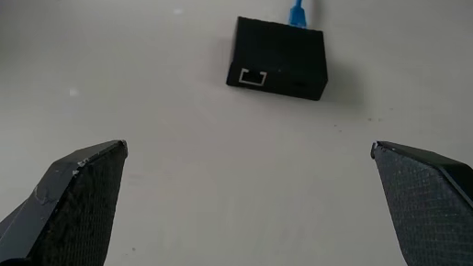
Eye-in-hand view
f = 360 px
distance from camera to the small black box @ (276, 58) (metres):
0.204
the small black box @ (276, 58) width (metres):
0.054
